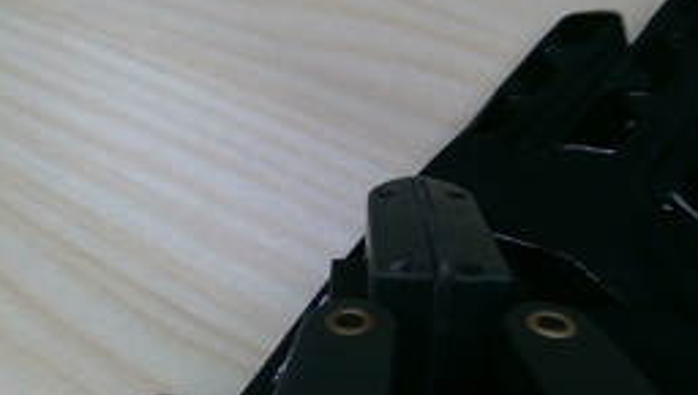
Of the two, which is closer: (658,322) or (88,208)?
(658,322)

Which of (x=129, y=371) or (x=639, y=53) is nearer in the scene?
(x=129, y=371)

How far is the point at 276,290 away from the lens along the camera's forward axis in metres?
0.13

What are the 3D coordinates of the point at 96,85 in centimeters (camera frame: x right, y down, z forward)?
(-6.5, -2.9, 15.4)

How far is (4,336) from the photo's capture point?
126 millimetres

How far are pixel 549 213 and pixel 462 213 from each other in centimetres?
2.8

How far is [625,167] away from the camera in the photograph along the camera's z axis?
0.13m

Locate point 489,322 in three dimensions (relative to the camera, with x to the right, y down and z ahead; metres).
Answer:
(0.018, 0.016, 0.074)

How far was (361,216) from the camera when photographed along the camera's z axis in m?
0.14

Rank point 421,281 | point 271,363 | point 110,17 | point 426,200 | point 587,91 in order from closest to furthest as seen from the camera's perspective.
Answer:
point 421,281
point 426,200
point 271,363
point 587,91
point 110,17

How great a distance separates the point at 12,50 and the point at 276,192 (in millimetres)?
84

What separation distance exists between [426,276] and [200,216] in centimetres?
7.8

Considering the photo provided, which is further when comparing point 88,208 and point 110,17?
point 110,17

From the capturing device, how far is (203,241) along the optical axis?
0.14m

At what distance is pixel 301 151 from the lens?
14.6 cm

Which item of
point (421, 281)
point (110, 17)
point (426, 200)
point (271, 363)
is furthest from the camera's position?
point (110, 17)

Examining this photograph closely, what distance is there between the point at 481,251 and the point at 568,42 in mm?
96

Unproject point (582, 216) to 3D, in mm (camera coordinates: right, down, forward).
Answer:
(43, 4, 109)

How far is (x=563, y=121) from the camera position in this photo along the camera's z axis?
139mm

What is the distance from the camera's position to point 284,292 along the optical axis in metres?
0.13

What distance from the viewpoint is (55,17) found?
163mm

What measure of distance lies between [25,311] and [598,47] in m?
0.15

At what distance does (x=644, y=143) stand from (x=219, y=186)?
3.90 inches
